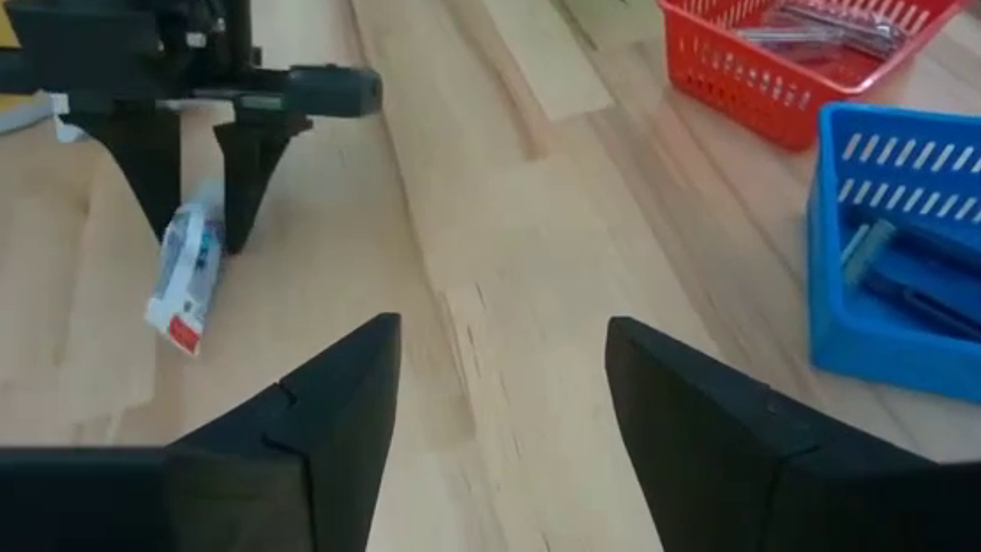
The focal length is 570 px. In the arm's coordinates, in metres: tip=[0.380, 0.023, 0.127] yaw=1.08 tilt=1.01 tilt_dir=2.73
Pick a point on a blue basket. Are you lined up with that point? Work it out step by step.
Blue basket: pixel (930, 166)
Where the gripper would land if lowered vertically: (532, 500)
Error right in the image ≈ 0.184 m
Error up in the image ≈ 0.124 m
Image right, in the arm's axes = (cos(yaw), sin(yaw)) = (cos(1.08), sin(1.08)) = (0.471, 0.882)
Image up, in the arm's axes = (-sin(yaw), cos(yaw)) = (-0.882, 0.471)
Move = error right · image right + error up · image up = 0.184 · (0.471, 0.882) + 0.124 · (-0.882, 0.471) = (-0.023, 0.221) m
Target = tip + move = (0.380, 0.023) + (-0.023, 0.221) = (0.357, 0.244) m
Distance to move = √((-0.023)² + 0.221²) = 0.222 m
Lined up (within 0.02 m)? 0.222 ≥ 0.02, so no
